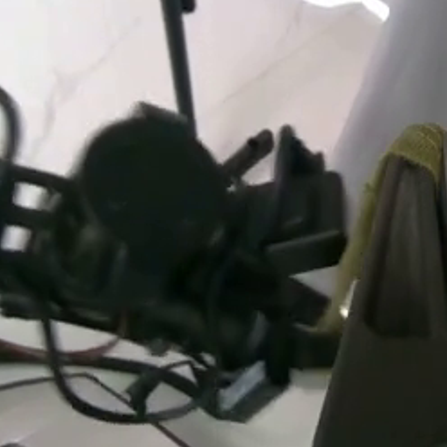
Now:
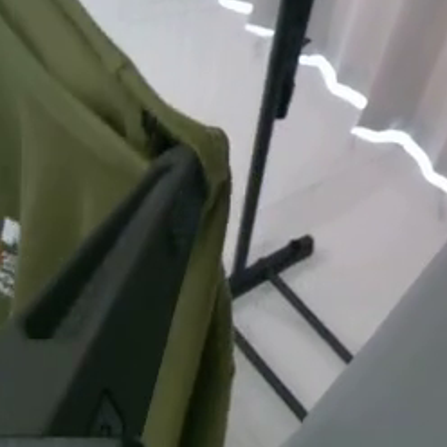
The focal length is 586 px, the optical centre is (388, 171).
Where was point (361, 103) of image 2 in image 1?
out of view
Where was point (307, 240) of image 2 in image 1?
[265, 135]
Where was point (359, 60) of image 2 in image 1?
out of view
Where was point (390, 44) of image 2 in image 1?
out of view
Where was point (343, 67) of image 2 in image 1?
out of view
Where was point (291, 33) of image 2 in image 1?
out of view
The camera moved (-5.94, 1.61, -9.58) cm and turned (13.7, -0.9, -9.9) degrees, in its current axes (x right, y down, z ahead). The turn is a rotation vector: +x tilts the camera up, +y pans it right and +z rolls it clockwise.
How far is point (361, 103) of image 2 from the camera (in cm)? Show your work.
Same point in image 1: out of view, so can't triangulate
Depth by eye ≈ 170.7 cm
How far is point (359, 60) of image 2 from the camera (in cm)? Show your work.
Same point in image 1: out of view, so can't triangulate
Depth by eye ≈ 169.4 cm
